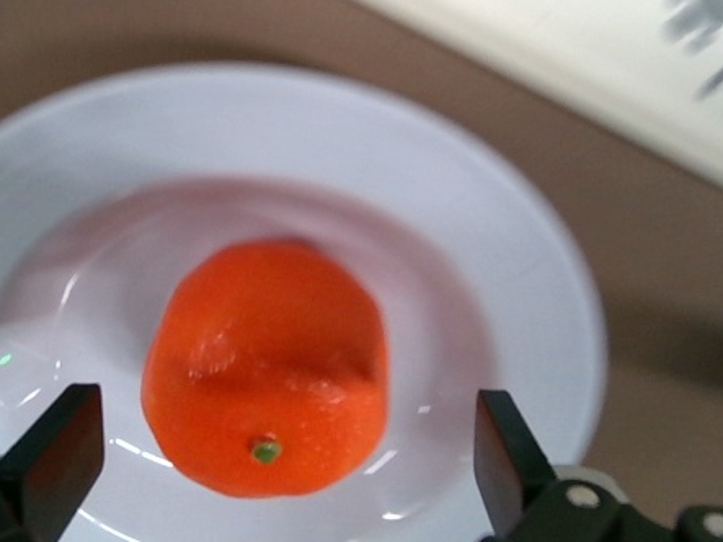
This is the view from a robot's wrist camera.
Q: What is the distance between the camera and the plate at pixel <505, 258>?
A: 18.0 centimetres
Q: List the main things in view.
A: A white plate, an orange fruit-like object, two dark gripper jaws, a brown surface and part of a pale object with grey markings are in view.
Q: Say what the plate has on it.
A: An orange, rounded fruit-like object with a small green spot is on the plate.
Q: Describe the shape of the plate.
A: Round with a wide rim
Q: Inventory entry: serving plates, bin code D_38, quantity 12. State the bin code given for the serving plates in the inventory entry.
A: The bin code for the serving plates is D_38.
